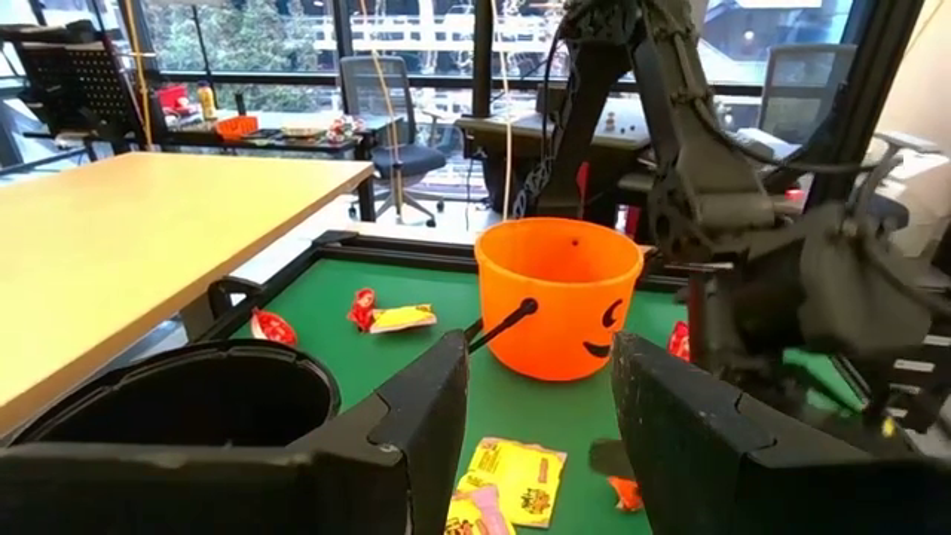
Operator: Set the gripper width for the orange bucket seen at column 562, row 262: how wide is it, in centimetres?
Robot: 15.2 cm
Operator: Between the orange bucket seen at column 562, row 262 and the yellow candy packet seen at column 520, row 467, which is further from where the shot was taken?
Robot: The orange bucket
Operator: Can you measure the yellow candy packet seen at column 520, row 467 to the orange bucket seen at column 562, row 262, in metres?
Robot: 0.270 m
